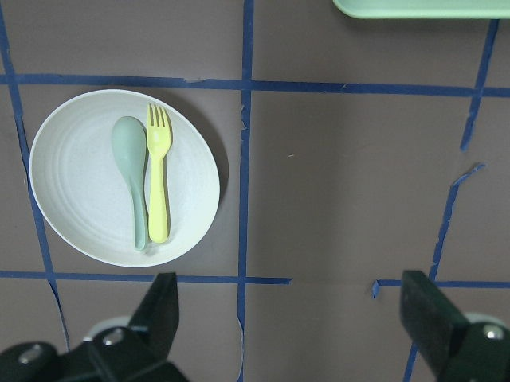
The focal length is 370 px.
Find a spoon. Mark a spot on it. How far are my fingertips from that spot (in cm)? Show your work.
Where the fingertips would meet: pixel (288, 280), depth ≈ 15.9 cm
Spoon: pixel (128, 134), depth ≈ 38.9 cm
Ahead = object depth - fingertip depth = 38.9 - 15.9 = 23.0 cm
Right of the fingertips ≈ -15.0 cm
Down from the fingertips ≈ -9.6 cm
Straight-line distance = sqrt(ahead^2 + right^2 + down^2) = sqrt(23.0^2 + (-15.0)^2 + (-9.6)^2) = 29.1 cm
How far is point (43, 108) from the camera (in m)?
0.391
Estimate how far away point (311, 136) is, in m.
0.401
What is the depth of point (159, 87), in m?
0.384
